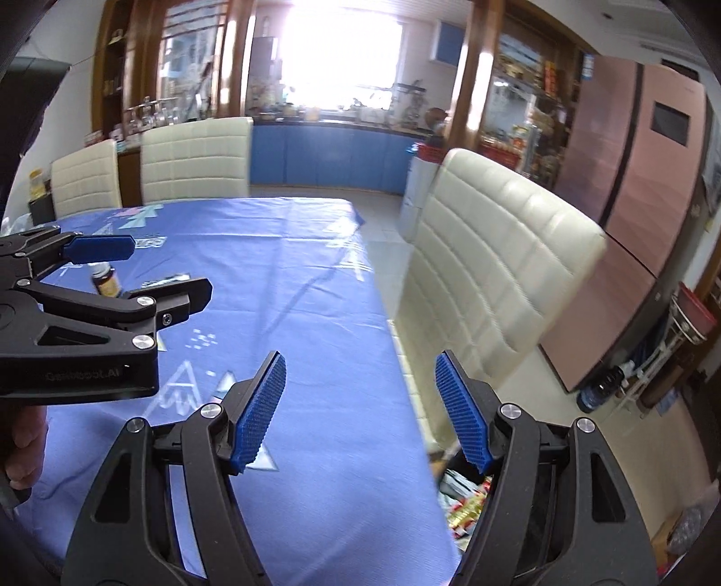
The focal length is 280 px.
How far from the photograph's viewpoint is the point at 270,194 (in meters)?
2.747

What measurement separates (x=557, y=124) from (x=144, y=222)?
241.5cm

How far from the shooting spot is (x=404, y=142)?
278.9cm

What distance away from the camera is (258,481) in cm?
17.6

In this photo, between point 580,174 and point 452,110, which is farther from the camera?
point 452,110

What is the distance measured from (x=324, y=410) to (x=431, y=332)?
37.0 centimetres

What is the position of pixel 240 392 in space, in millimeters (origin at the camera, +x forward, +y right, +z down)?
(84, -41, 35)

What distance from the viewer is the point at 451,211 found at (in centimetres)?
50.3

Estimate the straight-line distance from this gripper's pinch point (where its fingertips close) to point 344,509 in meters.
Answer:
0.144

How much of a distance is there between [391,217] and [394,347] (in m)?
2.428

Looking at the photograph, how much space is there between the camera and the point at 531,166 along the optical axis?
58.52 inches

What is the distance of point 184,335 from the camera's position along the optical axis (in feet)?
0.922

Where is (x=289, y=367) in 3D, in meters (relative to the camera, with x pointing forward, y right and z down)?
(0.275, -0.072, 0.081)

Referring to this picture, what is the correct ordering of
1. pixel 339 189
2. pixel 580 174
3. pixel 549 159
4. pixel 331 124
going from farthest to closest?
1. pixel 339 189
2. pixel 331 124
3. pixel 549 159
4. pixel 580 174

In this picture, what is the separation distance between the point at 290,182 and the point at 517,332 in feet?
10.133

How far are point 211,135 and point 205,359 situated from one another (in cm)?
69.9

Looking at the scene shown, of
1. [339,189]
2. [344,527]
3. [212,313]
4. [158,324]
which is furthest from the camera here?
[339,189]

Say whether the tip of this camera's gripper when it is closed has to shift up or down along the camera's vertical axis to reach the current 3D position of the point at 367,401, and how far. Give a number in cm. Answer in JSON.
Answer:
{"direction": "down", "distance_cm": 7.3}

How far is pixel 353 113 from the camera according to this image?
9.461ft

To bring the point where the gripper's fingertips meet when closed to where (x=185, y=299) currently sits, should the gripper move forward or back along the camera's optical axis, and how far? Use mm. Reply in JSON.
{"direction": "back", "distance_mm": 23}

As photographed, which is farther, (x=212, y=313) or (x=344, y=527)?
(x=212, y=313)

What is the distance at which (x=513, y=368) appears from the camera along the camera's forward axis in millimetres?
338

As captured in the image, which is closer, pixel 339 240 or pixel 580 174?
pixel 339 240

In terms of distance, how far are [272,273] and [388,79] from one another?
3430mm

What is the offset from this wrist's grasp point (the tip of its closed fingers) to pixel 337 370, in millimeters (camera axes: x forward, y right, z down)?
(152, -24, 48)

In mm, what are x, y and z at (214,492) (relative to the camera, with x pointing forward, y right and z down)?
(44, -33, 46)

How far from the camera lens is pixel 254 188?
2.875 metres
